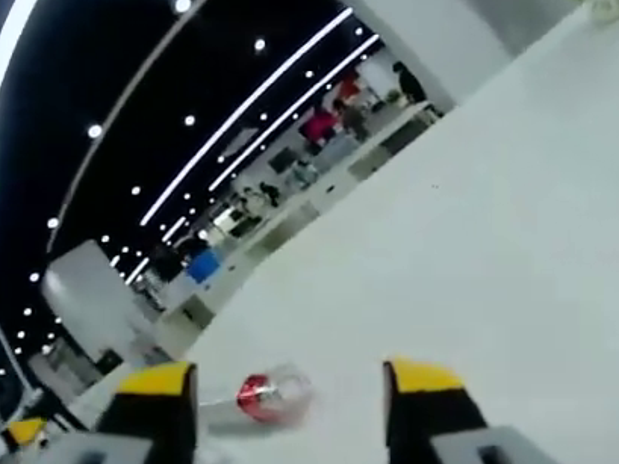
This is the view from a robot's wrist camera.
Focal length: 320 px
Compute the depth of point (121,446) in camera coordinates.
5.3 cm
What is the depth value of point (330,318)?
35.4 cm
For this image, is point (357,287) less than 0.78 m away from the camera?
Yes
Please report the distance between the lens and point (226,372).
42.8 cm
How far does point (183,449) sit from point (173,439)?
0.9 cm
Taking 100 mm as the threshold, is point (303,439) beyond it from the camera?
Yes
